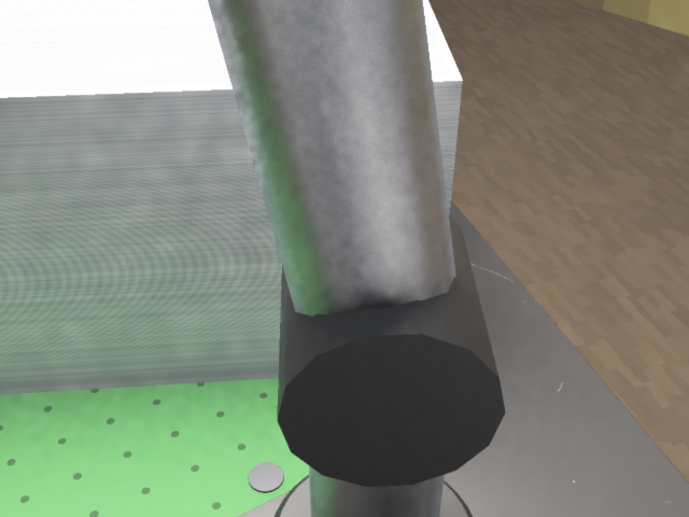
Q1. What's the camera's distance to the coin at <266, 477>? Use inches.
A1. 20.2 inches

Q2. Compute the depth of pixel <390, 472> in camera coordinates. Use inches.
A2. 13.2 inches

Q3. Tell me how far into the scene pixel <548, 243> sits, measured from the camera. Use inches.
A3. 81.5 inches

